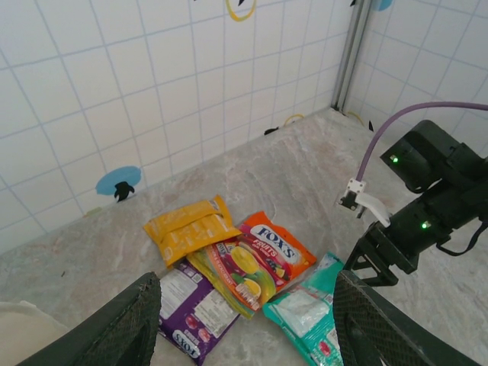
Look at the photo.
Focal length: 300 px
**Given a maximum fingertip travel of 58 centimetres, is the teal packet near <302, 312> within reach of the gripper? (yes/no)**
yes

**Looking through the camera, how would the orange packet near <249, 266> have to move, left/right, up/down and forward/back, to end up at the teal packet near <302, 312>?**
7.1 centimetres right / 5.3 centimetres down / 3.6 centimetres back

